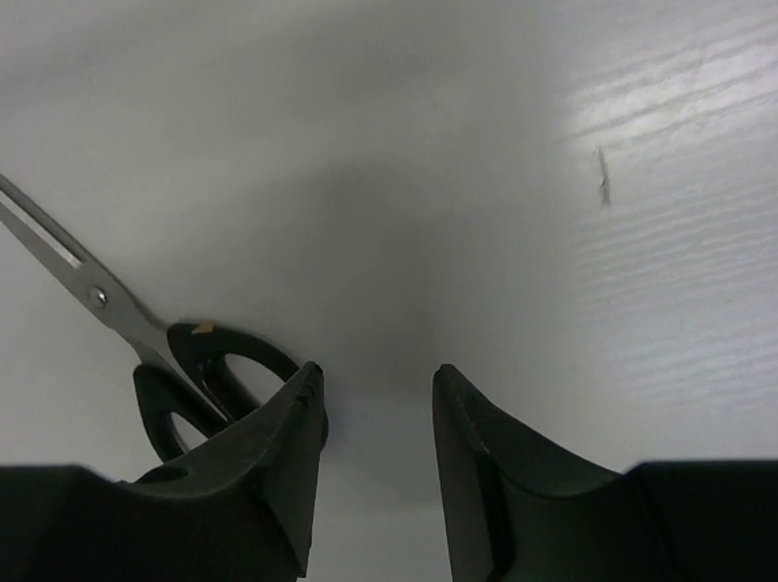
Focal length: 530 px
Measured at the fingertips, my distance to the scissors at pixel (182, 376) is 6.9 cm.
